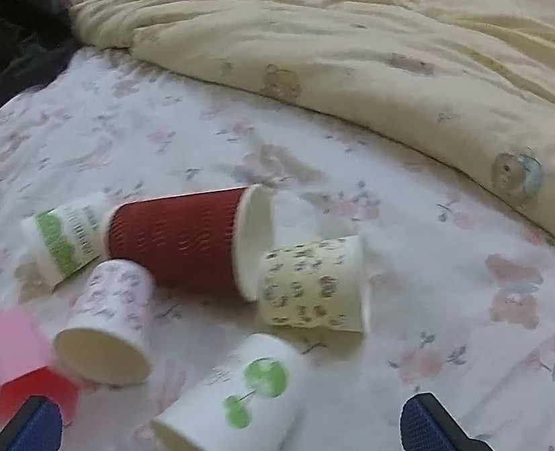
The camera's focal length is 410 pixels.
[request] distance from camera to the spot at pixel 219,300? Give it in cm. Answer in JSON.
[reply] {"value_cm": 31.7}
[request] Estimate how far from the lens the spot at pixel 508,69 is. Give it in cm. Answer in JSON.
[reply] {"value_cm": 42.3}
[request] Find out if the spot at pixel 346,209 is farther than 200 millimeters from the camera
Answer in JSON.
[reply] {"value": true}
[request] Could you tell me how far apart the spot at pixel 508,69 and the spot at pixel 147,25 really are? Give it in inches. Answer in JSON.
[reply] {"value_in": 22.6}
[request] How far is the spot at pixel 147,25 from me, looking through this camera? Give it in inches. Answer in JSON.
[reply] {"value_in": 25.6}
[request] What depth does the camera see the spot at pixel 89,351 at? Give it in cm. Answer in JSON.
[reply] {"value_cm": 24.6}
